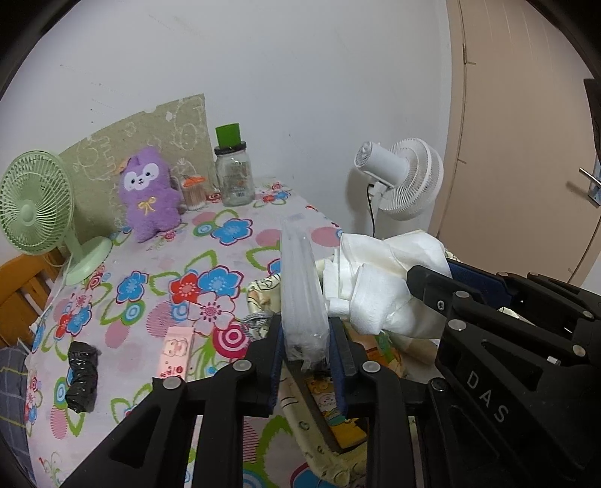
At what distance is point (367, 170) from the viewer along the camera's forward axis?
624 mm

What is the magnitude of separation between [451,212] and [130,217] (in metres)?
1.299

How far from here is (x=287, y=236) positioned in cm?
17.1

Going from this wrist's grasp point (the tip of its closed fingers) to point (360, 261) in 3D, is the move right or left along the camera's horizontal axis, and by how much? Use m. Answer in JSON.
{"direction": "right", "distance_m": 0.036}

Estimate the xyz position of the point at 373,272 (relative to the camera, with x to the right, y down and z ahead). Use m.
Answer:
(0.040, 0.006, 0.126)

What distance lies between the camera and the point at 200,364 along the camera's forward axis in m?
0.223

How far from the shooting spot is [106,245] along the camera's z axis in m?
0.408

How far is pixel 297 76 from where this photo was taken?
0.491 meters

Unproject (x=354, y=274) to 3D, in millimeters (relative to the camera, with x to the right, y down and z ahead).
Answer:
(31, 7, 136)

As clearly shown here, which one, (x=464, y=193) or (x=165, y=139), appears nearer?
(x=165, y=139)

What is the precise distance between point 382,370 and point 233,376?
5.3 centimetres

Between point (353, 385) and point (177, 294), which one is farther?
point (177, 294)

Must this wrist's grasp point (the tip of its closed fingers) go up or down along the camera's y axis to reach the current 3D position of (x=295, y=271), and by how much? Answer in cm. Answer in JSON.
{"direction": "up", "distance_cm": 2.9}

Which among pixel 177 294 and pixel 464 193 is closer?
pixel 177 294

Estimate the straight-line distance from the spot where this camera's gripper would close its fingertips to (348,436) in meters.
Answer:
0.107

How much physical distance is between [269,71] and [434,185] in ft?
1.817

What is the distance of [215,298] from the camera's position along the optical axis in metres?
0.297

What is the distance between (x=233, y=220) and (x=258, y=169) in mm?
243

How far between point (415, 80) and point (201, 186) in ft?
2.930

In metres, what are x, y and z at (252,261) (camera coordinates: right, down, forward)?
(-0.078, -0.002, 0.353)

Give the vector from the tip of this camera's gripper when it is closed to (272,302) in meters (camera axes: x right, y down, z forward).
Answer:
(-0.025, -0.002, 0.056)

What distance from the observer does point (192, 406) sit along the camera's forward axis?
0.063m

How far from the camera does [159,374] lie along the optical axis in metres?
0.201

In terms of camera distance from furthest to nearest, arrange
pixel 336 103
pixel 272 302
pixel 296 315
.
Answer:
pixel 336 103, pixel 272 302, pixel 296 315

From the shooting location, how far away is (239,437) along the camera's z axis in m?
0.049

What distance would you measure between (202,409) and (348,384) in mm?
53

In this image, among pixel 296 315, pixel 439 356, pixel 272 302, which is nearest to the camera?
pixel 439 356
